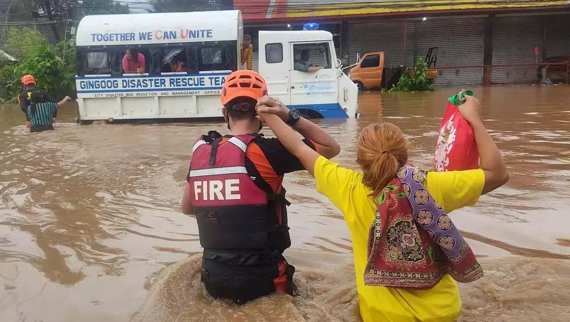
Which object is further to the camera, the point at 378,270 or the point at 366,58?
the point at 366,58

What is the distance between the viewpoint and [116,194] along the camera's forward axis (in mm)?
5660

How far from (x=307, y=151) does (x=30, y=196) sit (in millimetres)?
4576

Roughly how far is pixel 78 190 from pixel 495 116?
8926 millimetres

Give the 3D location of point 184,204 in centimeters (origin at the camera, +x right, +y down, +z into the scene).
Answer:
(-55, 24, 265)

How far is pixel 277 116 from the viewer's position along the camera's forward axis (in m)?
2.35

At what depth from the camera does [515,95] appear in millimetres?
15953

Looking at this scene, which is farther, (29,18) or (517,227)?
(29,18)

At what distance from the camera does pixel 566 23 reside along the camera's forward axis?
23.2 metres

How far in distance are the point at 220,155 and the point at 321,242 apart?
6.32 feet

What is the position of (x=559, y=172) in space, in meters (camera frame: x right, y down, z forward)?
(3.27, 0.14, 5.74)

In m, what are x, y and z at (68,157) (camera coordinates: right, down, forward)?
(-3.60, -0.05, 8.01)

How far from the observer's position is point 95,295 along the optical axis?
3.14 m

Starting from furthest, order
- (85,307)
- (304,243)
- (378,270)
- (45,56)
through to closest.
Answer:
1. (45,56)
2. (304,243)
3. (85,307)
4. (378,270)

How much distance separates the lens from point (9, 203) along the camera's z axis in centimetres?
538

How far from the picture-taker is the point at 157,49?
469 inches

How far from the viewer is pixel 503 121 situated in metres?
9.97

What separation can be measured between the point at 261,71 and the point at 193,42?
1.90 m

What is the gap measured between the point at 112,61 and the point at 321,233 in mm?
9672

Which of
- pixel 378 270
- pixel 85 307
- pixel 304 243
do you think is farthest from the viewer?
pixel 304 243

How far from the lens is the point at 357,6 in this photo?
24266 mm

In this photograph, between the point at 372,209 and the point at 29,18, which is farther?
the point at 29,18

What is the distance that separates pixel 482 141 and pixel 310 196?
3.27 metres
